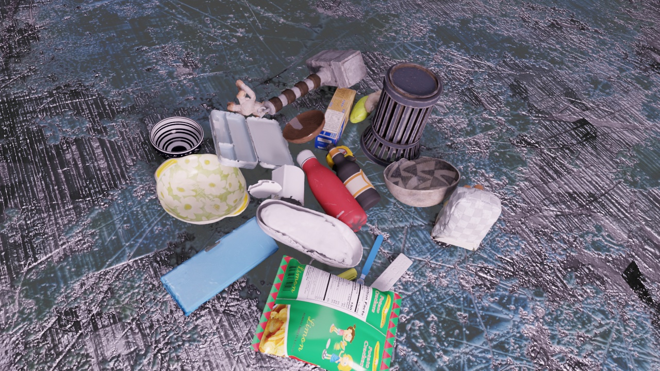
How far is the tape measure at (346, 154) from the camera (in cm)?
118.7
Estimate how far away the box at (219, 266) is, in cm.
96.7
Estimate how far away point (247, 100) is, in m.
1.202
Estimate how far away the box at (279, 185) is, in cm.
105.6
